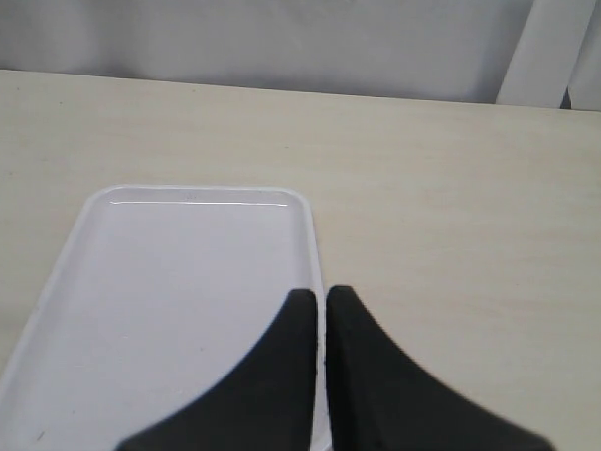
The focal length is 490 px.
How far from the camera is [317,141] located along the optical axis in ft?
1.901

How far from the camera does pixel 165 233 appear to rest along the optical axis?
43.2cm

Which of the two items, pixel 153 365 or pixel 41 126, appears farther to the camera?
pixel 41 126

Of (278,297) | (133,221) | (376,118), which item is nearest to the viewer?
(278,297)

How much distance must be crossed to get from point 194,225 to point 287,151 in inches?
6.40

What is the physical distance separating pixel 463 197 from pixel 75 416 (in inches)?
15.60

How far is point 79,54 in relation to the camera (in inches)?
26.57

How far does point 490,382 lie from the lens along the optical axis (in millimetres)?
337

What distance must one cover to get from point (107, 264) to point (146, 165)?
14.8 cm

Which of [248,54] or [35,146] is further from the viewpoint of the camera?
[248,54]

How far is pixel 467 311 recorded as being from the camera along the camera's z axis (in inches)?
15.17

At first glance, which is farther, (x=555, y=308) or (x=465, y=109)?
(x=465, y=109)

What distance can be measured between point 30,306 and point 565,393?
1.237 feet

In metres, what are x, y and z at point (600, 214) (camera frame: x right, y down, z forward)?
(0.307, -0.012, 0.505)

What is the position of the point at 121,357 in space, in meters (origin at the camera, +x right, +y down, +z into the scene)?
(-0.120, 0.088, 0.334)

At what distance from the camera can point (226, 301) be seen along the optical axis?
1.238 feet

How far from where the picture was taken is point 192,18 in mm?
642

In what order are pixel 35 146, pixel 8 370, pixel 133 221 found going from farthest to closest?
pixel 35 146, pixel 133 221, pixel 8 370

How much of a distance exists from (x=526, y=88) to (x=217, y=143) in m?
0.431

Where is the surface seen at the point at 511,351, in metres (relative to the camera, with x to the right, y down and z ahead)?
(0.152, 0.090, 0.359)

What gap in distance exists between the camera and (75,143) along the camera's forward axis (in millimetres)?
537

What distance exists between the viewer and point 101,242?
418mm

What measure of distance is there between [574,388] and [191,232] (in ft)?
1.040
